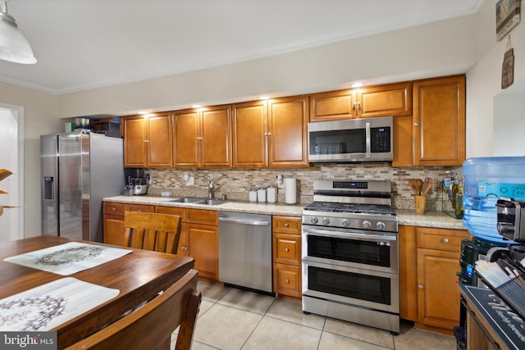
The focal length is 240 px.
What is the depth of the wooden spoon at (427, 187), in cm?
222.5
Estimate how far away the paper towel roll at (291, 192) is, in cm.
283.2
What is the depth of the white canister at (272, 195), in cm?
298.0
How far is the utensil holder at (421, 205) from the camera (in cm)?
221.5
